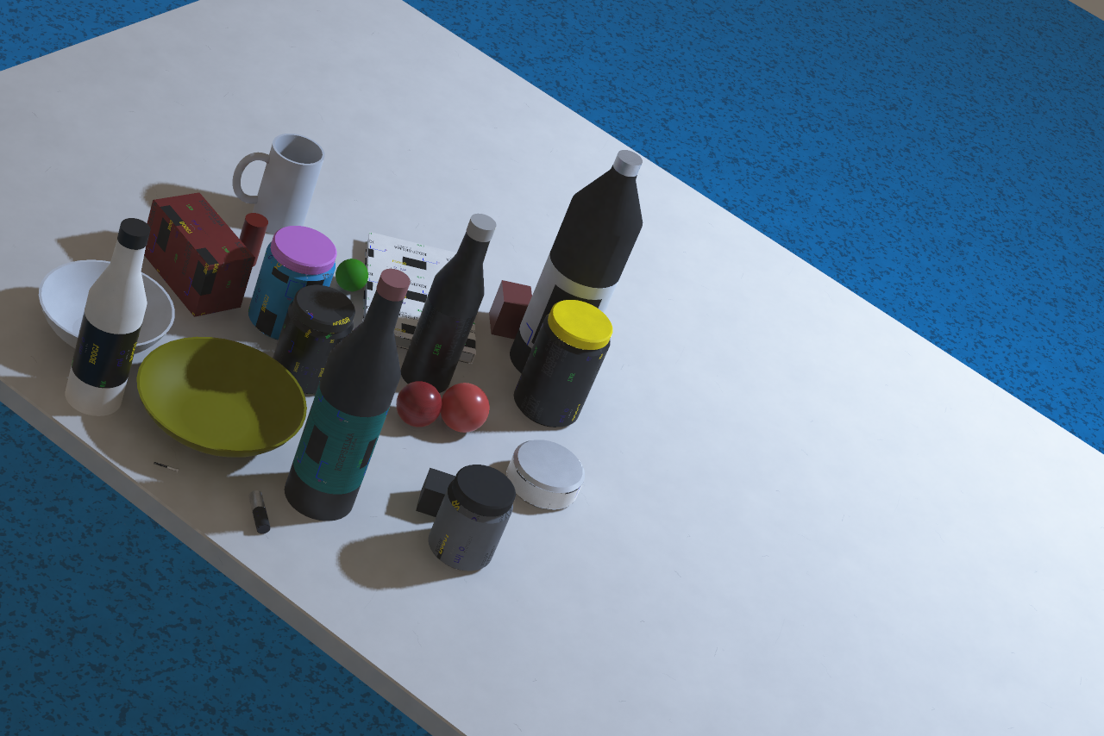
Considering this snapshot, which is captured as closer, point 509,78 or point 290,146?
point 290,146

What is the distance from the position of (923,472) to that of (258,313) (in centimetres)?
86.4

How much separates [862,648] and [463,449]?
19.70 inches

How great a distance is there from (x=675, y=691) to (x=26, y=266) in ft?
2.87

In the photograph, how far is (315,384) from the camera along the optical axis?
223.3cm

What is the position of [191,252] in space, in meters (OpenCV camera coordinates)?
(-0.411, -0.131, 2.262)

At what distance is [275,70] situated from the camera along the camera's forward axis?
9.029 ft

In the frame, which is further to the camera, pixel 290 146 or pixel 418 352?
pixel 290 146

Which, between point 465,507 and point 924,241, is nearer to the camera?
point 465,507

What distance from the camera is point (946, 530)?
96.15 inches

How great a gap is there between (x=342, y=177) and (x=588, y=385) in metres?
0.51

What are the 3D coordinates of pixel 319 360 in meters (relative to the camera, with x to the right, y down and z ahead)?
(-0.258, -0.008, 2.210)

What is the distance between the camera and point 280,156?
239.5cm

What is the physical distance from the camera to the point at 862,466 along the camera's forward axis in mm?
2487

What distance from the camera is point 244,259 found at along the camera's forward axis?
2.27m

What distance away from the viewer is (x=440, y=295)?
7.348 feet

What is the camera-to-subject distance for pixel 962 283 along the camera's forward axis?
15.451 ft
